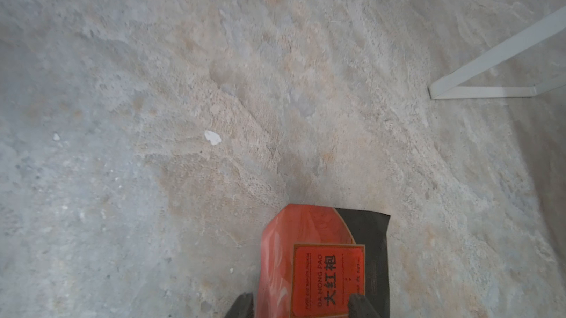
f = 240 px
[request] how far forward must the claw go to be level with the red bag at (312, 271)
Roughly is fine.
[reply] Around 0.02 m.
